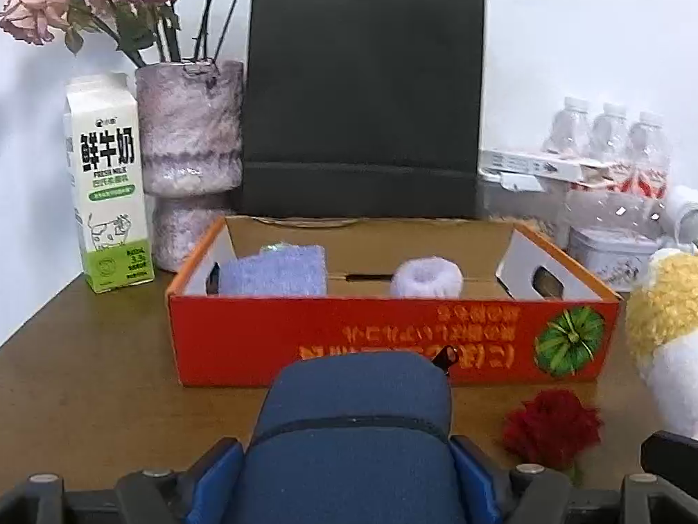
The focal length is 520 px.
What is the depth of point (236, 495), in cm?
12.0
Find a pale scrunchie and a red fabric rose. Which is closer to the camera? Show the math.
Pale scrunchie: at (425, 277), depth ≈ 42.4 cm
Red fabric rose: at (553, 427), depth ≈ 28.1 cm
Comparison: 28.1 < 42.4
Closer: red fabric rose
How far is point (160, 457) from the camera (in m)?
0.288
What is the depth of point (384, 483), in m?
0.114
